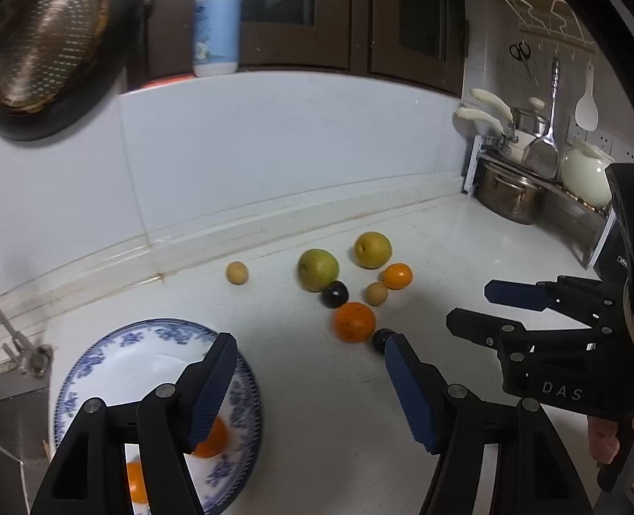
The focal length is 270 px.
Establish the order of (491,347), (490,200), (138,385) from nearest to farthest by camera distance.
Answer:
(491,347) → (138,385) → (490,200)

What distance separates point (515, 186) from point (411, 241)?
332mm

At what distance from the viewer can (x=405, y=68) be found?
1.476 ft

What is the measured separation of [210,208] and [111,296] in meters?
0.19

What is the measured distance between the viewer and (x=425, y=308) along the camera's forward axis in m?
0.30

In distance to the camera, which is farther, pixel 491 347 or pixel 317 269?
pixel 317 269

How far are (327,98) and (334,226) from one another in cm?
20.7

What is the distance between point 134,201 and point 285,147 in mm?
215

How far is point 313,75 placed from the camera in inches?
12.44

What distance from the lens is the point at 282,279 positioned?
338mm

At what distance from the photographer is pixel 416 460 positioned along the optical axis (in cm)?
15.9

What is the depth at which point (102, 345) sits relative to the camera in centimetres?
21.5

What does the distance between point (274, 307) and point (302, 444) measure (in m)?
0.16

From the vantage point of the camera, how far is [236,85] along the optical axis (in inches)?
10.76

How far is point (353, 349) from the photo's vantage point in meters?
0.25

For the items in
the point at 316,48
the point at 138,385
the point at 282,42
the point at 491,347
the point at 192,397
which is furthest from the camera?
the point at 316,48

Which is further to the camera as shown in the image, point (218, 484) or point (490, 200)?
point (490, 200)

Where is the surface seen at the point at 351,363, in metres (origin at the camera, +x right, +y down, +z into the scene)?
(0.033, 0.099, 0.240)

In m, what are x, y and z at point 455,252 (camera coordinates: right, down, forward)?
(0.225, -0.009, 0.404)

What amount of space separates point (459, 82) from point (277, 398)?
79.9 centimetres

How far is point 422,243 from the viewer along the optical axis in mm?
421

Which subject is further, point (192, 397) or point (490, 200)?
point (490, 200)

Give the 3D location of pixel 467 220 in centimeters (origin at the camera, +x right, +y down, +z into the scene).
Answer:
(31.9, -8.1, 51.2)
